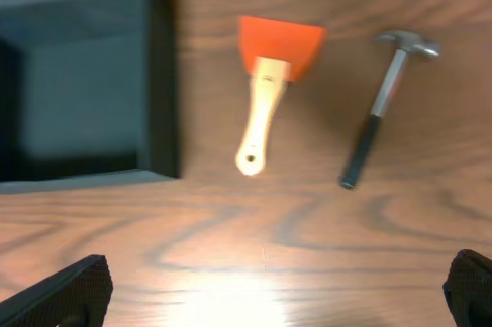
The sideways and vertical offset from the gripper's axis to the hammer is 16.2 centimeters to the right and 4.1 centimeters up.
